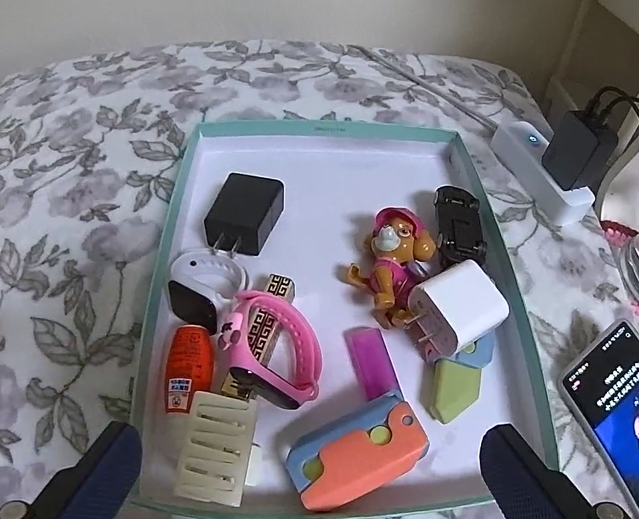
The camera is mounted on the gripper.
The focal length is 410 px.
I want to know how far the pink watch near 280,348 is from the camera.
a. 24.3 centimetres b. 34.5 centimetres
a
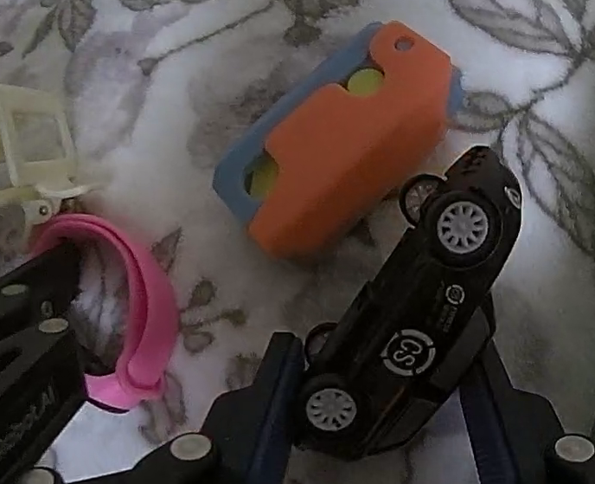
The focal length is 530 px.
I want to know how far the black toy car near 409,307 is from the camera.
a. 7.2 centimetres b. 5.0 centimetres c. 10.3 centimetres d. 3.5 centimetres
c
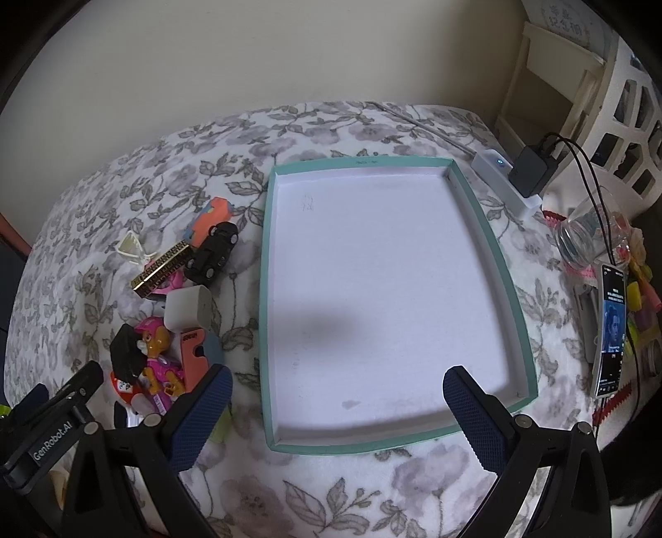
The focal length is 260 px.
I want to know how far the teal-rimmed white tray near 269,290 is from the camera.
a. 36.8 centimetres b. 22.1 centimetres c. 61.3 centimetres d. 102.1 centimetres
b
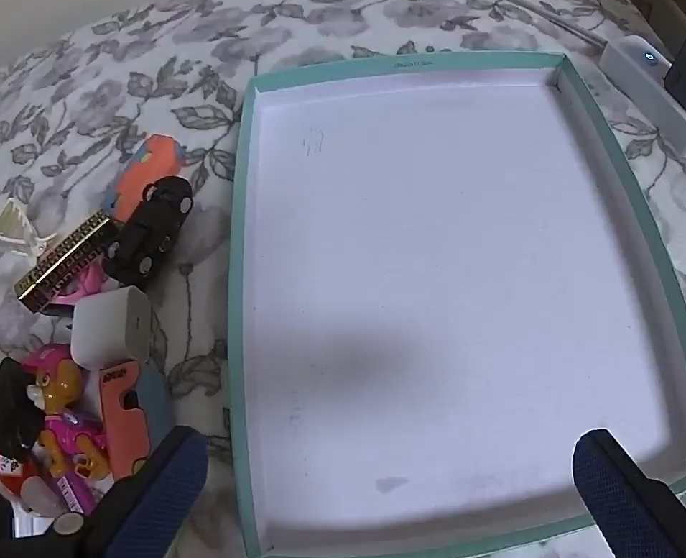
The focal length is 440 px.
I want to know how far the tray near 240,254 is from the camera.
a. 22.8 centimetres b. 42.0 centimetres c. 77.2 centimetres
a
